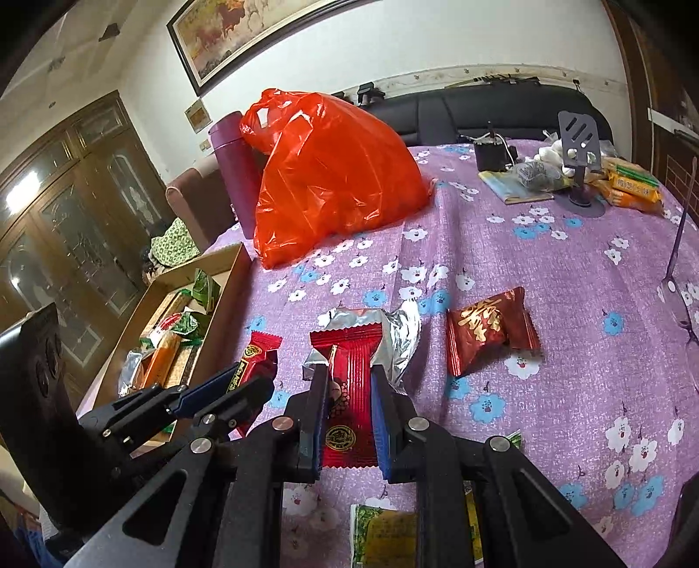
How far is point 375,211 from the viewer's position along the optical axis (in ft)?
1.022

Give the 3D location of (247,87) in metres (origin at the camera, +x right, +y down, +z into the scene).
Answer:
(-0.745, -1.633, 1.458)

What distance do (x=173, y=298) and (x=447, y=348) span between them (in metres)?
0.372

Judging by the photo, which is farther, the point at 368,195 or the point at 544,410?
the point at 368,195

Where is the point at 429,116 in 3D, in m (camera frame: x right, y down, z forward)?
(0.424, -0.939, 1.075)

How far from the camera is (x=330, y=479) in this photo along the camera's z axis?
14.5 cm

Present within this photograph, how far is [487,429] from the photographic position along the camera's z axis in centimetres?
13.4

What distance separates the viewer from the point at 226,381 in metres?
0.157

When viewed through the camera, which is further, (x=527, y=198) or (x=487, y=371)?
(x=527, y=198)

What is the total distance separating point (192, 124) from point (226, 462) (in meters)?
2.905

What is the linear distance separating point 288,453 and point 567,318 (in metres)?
0.212

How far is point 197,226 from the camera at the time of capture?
124.9 cm

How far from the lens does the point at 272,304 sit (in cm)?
29.6

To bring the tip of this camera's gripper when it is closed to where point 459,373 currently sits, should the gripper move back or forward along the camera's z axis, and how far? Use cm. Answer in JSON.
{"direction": "forward", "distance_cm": 3.7}

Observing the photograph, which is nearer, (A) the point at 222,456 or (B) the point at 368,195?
(A) the point at 222,456

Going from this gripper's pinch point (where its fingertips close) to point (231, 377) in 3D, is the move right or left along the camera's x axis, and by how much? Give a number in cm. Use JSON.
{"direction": "left", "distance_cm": 7.5}

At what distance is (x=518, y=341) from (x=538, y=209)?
221 millimetres

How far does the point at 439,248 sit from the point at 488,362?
4.81 inches

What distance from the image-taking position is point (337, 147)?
0.280 meters

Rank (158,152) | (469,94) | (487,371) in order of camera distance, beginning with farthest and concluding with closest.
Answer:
1. (158,152)
2. (469,94)
3. (487,371)

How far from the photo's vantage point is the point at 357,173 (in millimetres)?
295

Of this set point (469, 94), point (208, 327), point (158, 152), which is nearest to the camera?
point (208, 327)

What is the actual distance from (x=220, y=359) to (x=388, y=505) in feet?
0.693

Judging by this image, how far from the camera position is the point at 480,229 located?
0.857 feet

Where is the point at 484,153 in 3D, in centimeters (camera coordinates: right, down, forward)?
(22.5, -24.0, 34.3)

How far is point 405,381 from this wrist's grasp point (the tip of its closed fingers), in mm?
62

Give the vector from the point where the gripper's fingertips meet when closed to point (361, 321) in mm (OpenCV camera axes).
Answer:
(9, -24, 31)
